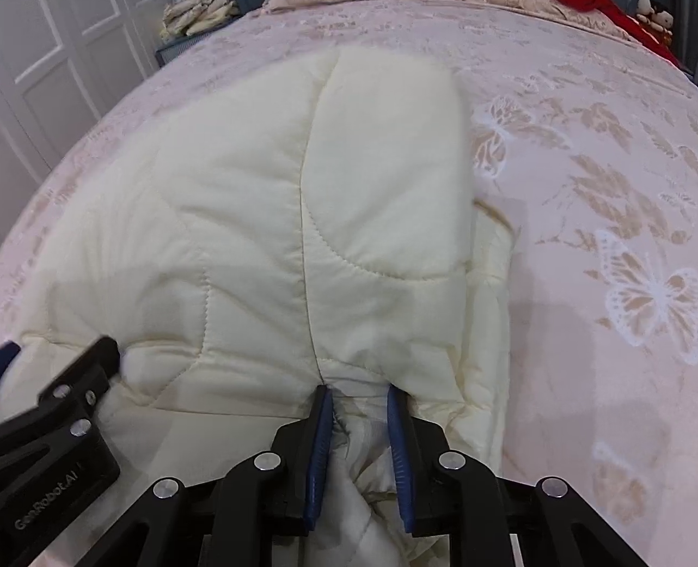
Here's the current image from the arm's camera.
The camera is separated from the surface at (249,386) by 109 mm.
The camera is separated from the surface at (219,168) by 110 mm.
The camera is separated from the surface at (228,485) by 62 mm.
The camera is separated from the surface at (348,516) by 84 mm.
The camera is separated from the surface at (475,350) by 112 mm.
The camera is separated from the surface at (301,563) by 72 mm.
